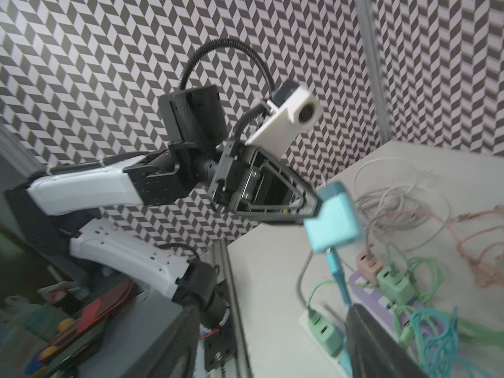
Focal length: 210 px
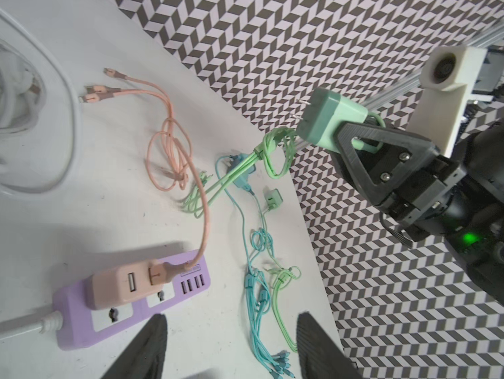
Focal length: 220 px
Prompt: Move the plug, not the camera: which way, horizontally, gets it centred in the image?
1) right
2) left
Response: 1) right

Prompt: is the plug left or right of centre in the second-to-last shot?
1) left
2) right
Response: 2) right

